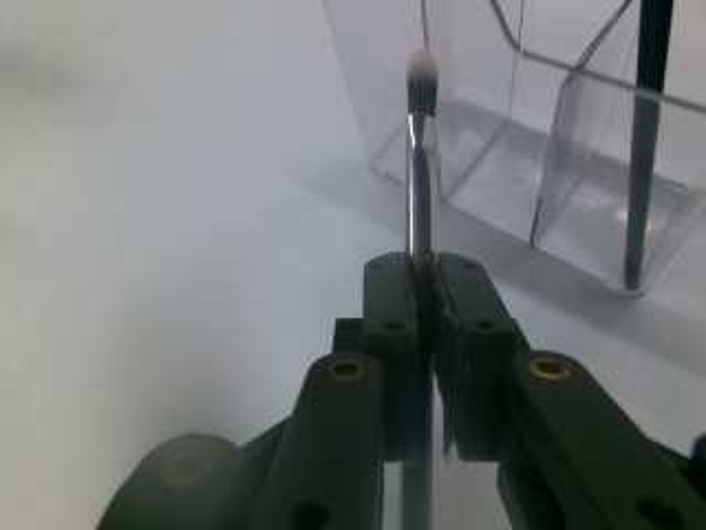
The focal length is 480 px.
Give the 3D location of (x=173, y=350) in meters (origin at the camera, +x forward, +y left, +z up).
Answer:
(0.194, 0.071, -0.034)

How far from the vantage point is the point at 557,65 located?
112mm

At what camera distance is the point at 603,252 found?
6.08 inches

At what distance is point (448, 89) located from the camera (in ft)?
0.470

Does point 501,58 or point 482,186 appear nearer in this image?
point 501,58

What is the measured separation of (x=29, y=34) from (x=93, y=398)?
28.9cm

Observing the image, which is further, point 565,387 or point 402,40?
point 402,40

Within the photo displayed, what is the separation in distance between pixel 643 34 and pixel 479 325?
0.107 metres

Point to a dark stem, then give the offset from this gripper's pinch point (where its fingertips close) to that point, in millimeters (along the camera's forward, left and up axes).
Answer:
[643, 142], offset (-1, -55, 36)

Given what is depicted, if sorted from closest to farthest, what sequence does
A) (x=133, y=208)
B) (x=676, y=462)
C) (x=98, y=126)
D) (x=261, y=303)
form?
(x=676, y=462) → (x=261, y=303) → (x=133, y=208) → (x=98, y=126)

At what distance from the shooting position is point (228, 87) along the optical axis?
271 mm

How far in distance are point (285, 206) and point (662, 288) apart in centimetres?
15.5

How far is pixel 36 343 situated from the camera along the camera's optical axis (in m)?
0.210

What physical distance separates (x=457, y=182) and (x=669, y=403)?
0.335 ft

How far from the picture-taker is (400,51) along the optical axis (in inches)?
5.73

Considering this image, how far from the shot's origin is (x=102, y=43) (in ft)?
1.047

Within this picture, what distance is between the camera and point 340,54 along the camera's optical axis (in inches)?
6.57

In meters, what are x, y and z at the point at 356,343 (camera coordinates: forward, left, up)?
(0.085, -0.001, -0.014)
